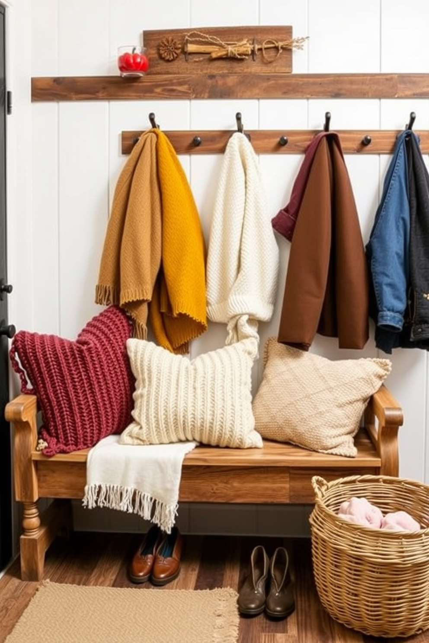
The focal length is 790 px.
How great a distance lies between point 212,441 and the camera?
2445 mm

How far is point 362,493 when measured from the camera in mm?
2334

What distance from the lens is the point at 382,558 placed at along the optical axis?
79.7 inches

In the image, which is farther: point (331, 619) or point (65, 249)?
point (65, 249)

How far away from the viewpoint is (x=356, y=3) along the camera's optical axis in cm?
263

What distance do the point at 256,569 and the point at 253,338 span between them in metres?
0.73

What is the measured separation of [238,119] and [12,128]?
74 cm

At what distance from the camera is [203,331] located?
8.75ft

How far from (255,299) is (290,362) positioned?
0.78 feet

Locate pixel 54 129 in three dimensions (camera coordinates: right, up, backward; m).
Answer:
(-0.55, 0.66, -2.74)

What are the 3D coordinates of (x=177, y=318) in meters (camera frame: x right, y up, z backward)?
(-0.13, 0.01, -2.67)

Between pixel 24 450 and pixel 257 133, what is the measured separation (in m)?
1.28

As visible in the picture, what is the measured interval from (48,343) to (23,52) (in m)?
1.02

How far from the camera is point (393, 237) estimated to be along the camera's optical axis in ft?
8.32

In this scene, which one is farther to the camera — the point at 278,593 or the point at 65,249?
the point at 65,249

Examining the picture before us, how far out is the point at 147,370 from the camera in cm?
247

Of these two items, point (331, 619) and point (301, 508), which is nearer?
point (331, 619)

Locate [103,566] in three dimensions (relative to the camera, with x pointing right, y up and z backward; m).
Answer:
(-0.36, -0.79, -2.55)

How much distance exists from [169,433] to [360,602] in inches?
29.3

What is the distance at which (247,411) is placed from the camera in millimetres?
2473

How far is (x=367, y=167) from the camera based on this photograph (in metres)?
2.67
